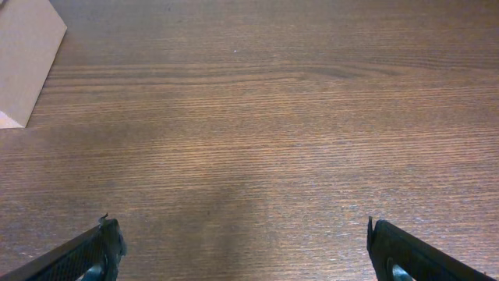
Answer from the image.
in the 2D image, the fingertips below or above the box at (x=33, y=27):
Below
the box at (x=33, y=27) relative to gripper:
Left 199 mm; up 69 mm; forward 181 mm
